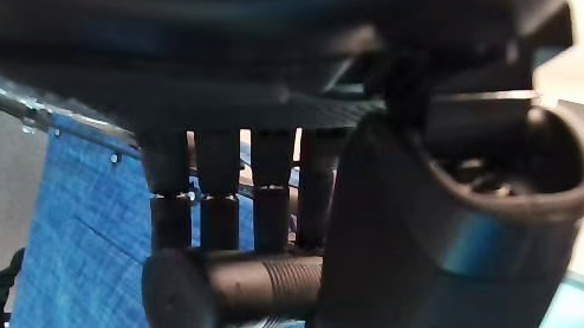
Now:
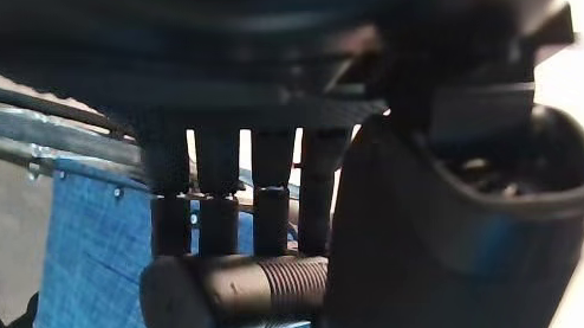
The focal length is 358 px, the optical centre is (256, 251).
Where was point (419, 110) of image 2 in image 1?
on the gripper
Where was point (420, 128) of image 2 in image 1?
on the gripper
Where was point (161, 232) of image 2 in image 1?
on the gripper
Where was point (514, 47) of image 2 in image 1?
on the gripper
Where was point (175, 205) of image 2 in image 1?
on the gripper
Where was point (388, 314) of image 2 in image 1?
on the gripper
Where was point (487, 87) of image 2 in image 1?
on the gripper
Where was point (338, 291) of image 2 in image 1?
on the gripper
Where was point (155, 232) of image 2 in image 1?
on the gripper
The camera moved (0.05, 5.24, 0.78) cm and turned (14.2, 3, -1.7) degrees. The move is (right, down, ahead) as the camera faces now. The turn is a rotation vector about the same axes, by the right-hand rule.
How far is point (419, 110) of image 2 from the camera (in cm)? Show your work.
In image 1: it moves with the camera, so can't triangulate
Depth by eye ≈ 5.4 cm
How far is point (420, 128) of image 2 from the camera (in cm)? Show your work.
In image 1: it moves with the camera, so can't triangulate
Depth by eye ≈ 5.4 cm
